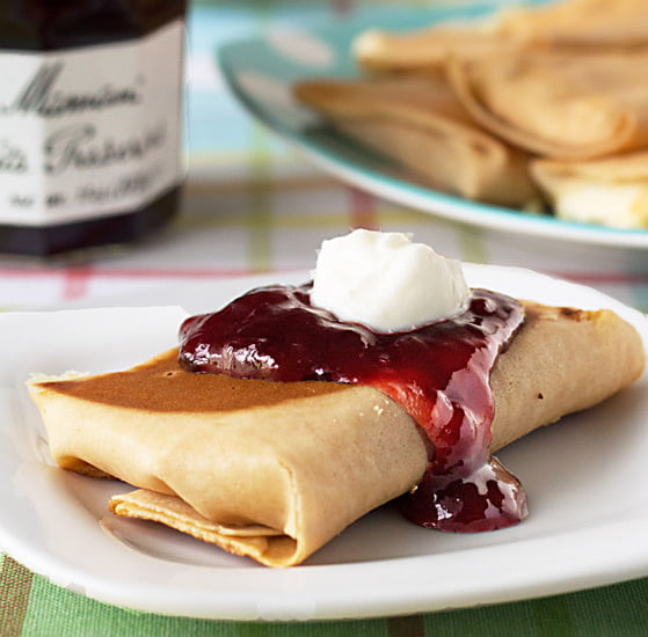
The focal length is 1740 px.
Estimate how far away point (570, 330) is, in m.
0.414
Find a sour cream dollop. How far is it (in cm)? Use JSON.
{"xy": [386, 282], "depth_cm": 38.3}
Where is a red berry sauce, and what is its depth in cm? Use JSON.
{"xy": [393, 370], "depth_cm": 36.9}
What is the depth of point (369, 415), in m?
0.363
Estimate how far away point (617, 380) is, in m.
0.410
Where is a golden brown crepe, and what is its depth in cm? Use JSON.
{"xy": [304, 433], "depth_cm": 35.3}
